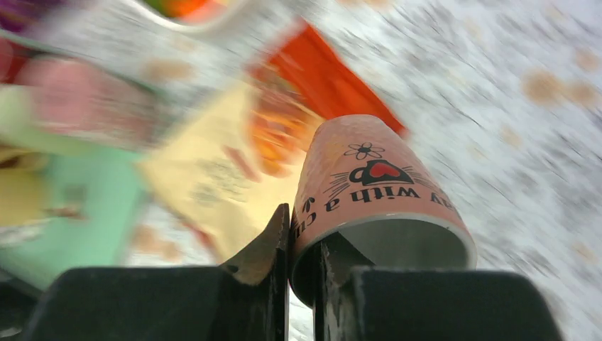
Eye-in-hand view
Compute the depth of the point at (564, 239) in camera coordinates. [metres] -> 0.326 m
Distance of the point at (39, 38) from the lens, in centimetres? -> 49.1 cm
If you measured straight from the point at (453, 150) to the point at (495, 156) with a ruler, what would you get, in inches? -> 1.8 in
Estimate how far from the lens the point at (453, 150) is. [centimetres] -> 35.7 cm
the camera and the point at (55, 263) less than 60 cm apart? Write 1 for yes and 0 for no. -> 1
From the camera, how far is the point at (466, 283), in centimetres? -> 3.3 cm
